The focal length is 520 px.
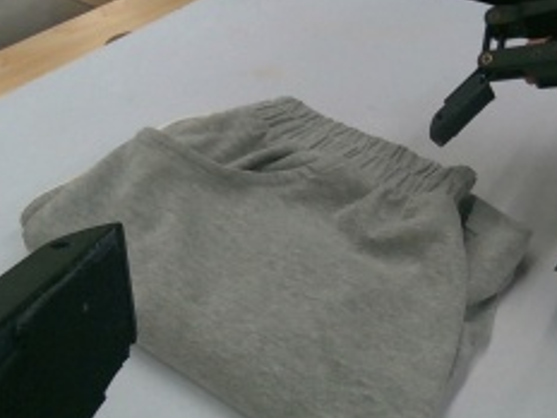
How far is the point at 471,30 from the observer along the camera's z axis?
48.5 centimetres

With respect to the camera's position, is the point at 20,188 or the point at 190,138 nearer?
the point at 190,138

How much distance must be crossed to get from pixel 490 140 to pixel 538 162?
0.121 feet

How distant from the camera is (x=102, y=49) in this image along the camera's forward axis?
1.532ft

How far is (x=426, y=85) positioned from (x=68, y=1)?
209.2cm

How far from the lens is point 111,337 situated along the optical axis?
0.279 ft

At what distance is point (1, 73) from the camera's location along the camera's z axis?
1.582 ft

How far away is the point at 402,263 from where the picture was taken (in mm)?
252

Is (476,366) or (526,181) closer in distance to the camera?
(476,366)

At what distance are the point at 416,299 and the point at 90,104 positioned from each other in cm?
28.9

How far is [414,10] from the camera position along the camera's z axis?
515 mm

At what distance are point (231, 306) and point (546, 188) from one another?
22.4 centimetres

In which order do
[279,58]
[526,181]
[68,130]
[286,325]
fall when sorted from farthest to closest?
[279,58] → [68,130] → [526,181] → [286,325]

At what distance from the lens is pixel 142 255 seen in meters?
0.261

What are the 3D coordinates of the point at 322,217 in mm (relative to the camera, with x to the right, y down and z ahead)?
(24, 5, 279)

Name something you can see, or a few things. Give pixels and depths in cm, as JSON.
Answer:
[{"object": "cloth", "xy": [306, 270], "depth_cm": 25.2}]

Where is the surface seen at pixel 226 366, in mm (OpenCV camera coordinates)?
(-21, 67, 221)

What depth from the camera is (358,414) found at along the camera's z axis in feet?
0.676
